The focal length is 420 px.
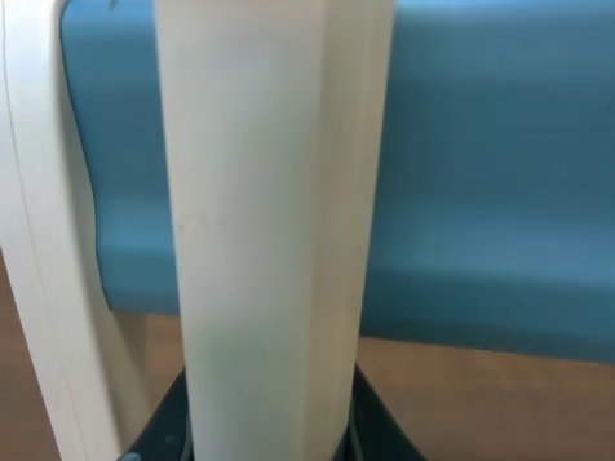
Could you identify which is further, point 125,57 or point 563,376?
point 563,376

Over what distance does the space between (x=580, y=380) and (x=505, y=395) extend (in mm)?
58

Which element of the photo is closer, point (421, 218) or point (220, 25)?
point (220, 25)

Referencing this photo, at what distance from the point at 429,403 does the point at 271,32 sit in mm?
312

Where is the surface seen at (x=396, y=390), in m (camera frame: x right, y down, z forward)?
(0.064, 0.117, 0.316)

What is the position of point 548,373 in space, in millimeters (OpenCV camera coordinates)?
(176, 106, 328)

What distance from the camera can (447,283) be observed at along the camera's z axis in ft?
0.270

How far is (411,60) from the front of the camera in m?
0.069

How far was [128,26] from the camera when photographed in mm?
68

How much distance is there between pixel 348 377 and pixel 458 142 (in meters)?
0.043

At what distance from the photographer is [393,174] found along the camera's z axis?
7.7 centimetres

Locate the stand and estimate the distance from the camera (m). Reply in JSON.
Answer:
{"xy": [503, 165], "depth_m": 0.075}

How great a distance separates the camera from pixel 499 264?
0.081 meters

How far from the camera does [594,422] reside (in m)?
0.298

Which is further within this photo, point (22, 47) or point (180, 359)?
point (180, 359)

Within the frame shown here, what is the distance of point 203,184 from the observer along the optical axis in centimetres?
5.2

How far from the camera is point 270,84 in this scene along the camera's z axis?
0.047 m

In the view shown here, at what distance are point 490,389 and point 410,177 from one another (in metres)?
0.292
